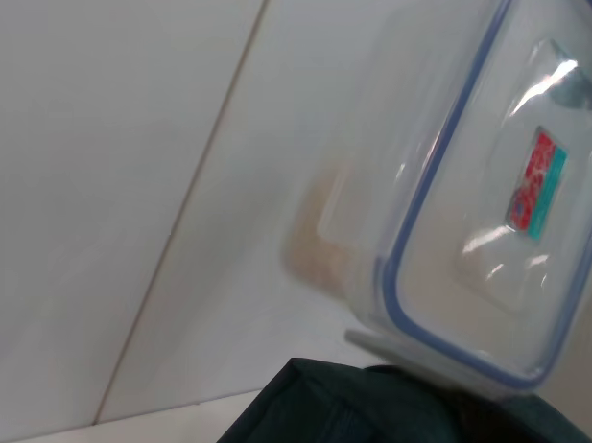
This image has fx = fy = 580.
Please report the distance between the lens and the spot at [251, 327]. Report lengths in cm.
49.8
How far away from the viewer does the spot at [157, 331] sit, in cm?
41.5
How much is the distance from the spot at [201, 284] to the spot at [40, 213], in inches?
5.6
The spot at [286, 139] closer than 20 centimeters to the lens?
no
